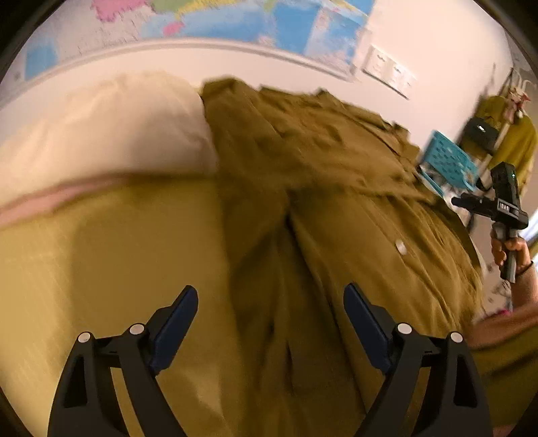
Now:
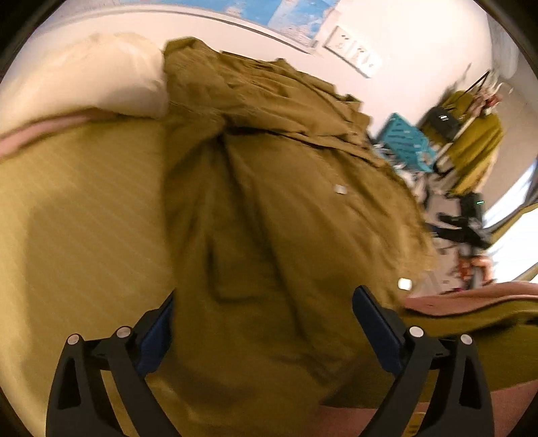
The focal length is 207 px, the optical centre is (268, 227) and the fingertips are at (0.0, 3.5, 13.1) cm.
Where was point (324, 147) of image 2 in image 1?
[381, 195]
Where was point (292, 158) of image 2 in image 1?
[354, 220]
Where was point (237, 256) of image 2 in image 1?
[309, 349]
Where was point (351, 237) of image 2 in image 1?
[412, 306]
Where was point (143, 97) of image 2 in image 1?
[188, 156]
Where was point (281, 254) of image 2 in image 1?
[351, 344]
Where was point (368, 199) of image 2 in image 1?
[424, 251]
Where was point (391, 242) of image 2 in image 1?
[446, 301]
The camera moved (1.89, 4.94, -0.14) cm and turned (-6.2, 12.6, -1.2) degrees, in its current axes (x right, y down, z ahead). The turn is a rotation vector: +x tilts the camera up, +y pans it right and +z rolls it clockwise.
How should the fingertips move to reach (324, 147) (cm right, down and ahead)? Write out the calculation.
In image 1: (381, 195)
Lens distortion: too large to triangulate
Estimated depth ~ 30.9 cm
Right of the camera ~ 9.1 cm
Down from the camera ~ -13.0 cm
Offset = (right, down, depth) - fingertips = (9.1, -13.0, 30.9) - (0.0, 3.5, 13.1) = (9.1, -16.5, 17.8) cm
Would closing now pinch that exact spot? no
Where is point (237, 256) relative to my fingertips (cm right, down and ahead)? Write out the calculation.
In image 1: (309, 349)
Lens distortion: too large to triangulate
Estimated depth ~ 14.5 cm
Right of the camera = (x - centre x) * depth / focal length = (237 - 268) * 14.5 / 207 = -2.2 cm
Down from the camera = (y - centre y) * depth / focal length = (256 - 227) * 14.5 / 207 = 2.0 cm
Offset = (right, down, depth) - fingertips = (-2.2, 2.0, 14.5) - (0.0, 3.5, 13.1) = (-2.2, -1.5, 1.4) cm
Would closing now pinch that exact spot? no
